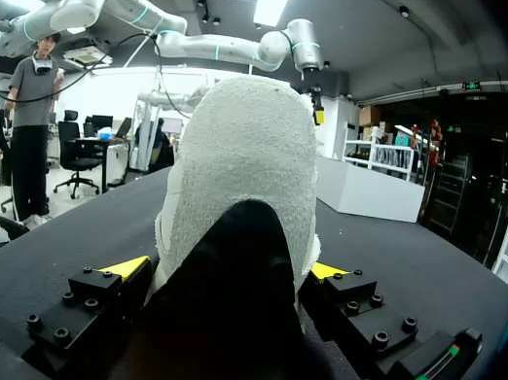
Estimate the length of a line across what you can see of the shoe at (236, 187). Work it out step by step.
Physical size ≈ 5.7 cm
Endpoints: (167, 189), (315, 185)
Size in the image = √((315 - 167)² + (189 - 185)²) = 148 px
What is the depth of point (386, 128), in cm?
313.0
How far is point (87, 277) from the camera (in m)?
0.06
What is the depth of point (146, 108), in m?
1.83
